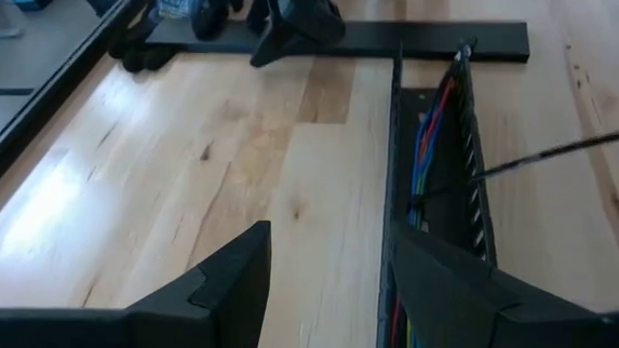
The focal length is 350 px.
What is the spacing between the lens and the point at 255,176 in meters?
0.285

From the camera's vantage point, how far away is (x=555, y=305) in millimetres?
60

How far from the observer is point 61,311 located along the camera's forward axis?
3.5cm

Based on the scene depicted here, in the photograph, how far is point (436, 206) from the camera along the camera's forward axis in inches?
9.36

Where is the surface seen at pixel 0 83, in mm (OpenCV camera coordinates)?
(-2082, -608, 2264)

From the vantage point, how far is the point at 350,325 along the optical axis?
0.671 ft

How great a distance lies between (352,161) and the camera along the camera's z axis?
278mm

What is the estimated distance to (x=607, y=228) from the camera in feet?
0.710

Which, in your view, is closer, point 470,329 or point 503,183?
point 470,329

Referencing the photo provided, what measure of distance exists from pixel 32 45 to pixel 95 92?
2958mm

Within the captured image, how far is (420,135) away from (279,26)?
5.98 inches

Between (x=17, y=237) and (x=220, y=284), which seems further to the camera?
(x=17, y=237)

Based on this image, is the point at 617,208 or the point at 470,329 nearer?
the point at 470,329

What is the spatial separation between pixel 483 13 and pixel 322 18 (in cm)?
19.4

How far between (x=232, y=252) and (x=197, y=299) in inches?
0.85

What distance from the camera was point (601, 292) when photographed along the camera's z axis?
7.72 inches

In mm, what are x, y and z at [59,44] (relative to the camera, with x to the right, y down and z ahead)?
(-1839, -951, 2495)
